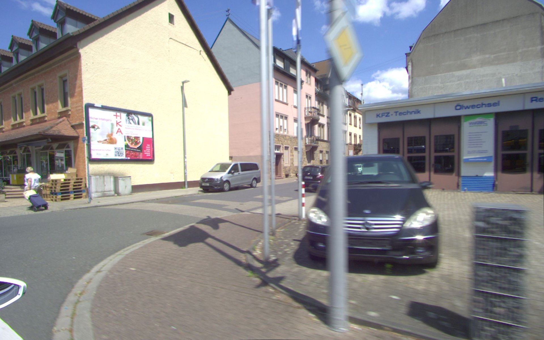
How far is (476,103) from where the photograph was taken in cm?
1153

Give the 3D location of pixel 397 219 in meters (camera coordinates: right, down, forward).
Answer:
(1.54, 0.52, 3.43)

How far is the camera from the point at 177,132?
62.1 feet

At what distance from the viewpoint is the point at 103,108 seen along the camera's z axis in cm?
1469

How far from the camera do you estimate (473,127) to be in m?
11.7

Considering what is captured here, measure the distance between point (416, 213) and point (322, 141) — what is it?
3821 cm

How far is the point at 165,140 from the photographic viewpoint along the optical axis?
1813 centimetres

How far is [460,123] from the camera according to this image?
12028mm

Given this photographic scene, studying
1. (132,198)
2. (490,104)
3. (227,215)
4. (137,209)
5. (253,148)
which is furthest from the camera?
(253,148)

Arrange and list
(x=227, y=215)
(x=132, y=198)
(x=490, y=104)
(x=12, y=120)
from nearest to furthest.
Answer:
(x=227, y=215)
(x=490, y=104)
(x=132, y=198)
(x=12, y=120)

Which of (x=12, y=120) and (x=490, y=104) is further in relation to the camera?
(x=12, y=120)

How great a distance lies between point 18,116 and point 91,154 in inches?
417

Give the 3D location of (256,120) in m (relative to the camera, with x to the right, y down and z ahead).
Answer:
(-1.70, -5.68, 30.10)

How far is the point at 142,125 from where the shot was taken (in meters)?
16.7

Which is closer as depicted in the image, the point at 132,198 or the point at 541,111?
the point at 541,111

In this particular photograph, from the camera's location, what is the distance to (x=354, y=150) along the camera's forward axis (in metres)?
2.30

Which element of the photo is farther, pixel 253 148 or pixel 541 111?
pixel 253 148

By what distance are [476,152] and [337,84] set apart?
12.4m

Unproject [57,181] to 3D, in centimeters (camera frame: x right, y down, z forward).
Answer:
(-1009, 30, 1309)

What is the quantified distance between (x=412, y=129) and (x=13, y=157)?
28.7m

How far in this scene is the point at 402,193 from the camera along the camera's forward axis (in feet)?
12.5

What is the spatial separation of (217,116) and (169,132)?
5028 millimetres

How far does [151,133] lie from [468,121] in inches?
654
